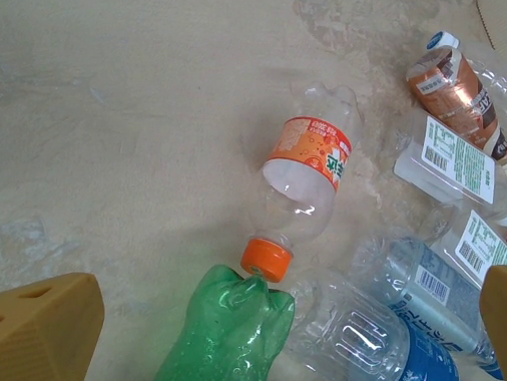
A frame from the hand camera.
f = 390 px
The green bottle is the goal: which vertical direction on screen gets the orange label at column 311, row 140 there?
A. down B. up
A
If we want the gripper closer to the green bottle, do we nudge it right or left?
A. left B. right
A
What direction should the gripper shift laterally to get closer to the orange label?
A. right B. left
A
